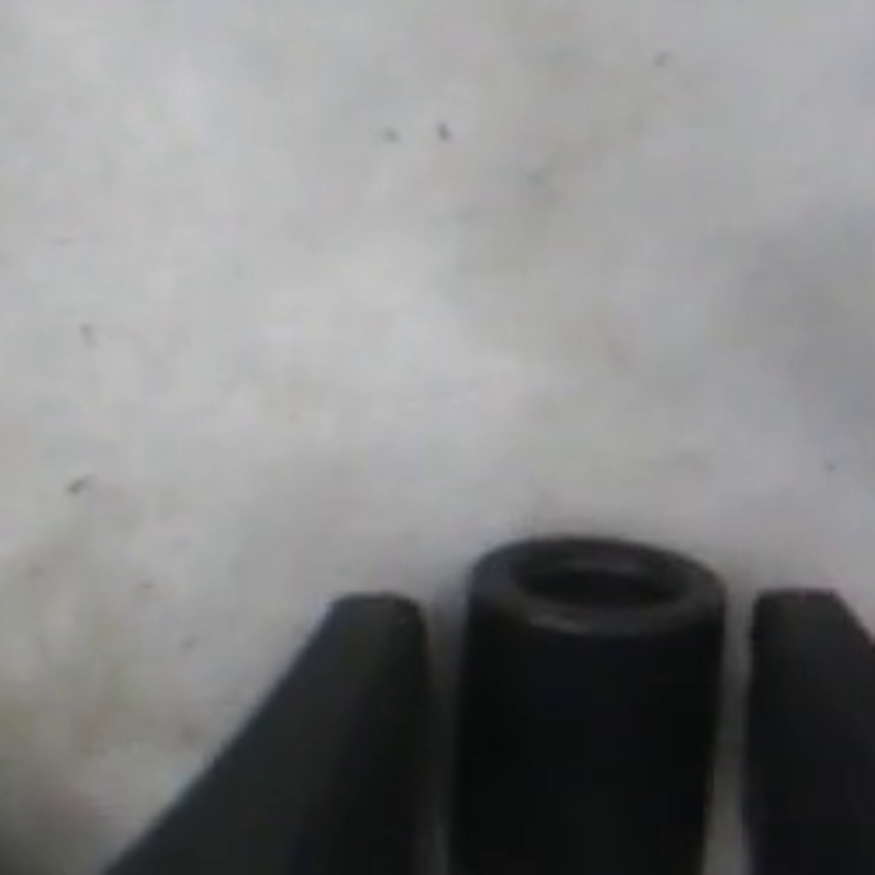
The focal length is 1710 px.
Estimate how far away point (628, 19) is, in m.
0.120
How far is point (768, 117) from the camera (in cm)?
12.2
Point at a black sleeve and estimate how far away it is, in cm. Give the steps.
Position in the image: (593, 845)
Edge pixels: (445, 808), (706, 836)
Apparent span = sqrt((706 - 445)^2 + (836 - 808)^2) = 262 px
Physical span ≈ 1.7 cm
Distance from the camera = focal length * physical span / apparent span = 1710 * 1.7 / 262 = 11.1 cm
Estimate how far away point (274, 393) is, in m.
0.122
